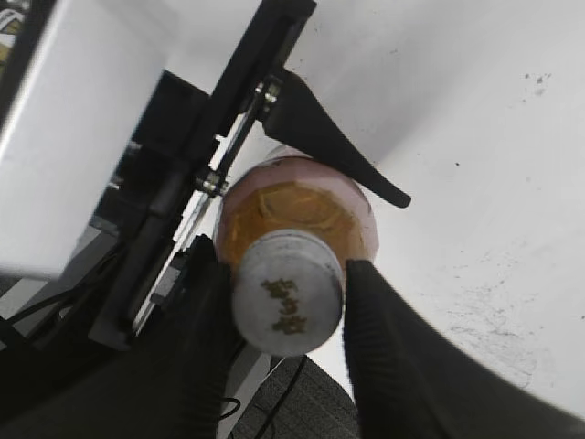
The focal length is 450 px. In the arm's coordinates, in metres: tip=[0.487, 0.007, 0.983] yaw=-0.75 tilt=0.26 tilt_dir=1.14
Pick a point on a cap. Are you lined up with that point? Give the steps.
Cap: pixel (286, 293)
Where the gripper would land: (290, 296)
Offset right in the picture ≈ -0.001 m
Offset up in the picture ≈ 0.005 m
Picture right, in the arm's axes = (cos(yaw), sin(yaw)) = (cos(-0.75), sin(-0.75)) = (0.732, -0.682)
Picture up, in the arm's axes = (-sin(yaw), cos(yaw)) = (0.682, 0.732)
Move = offset right × picture right + offset up × picture up = -0.001 × (0.732, -0.682) + 0.005 × (0.682, 0.732) = (0.003, 0.004) m
New position = tip + move = (0.487, 0.007) + (0.003, 0.004) = (0.490, 0.011) m
Length of the move = √(0.003² + 0.004²) = 0.005 m
Lined up (within 0.02 m)? 0.005 < 0.02, so yes
